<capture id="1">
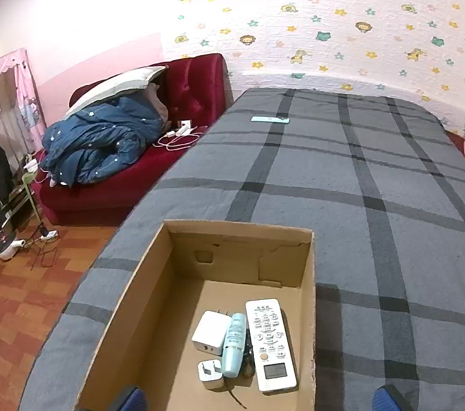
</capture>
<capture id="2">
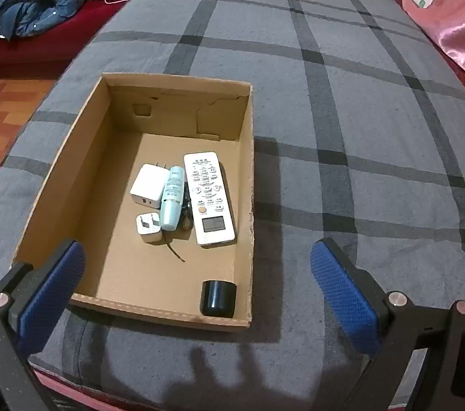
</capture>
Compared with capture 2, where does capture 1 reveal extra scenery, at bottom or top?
top
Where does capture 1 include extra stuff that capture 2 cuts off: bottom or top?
top
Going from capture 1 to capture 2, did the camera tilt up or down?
down
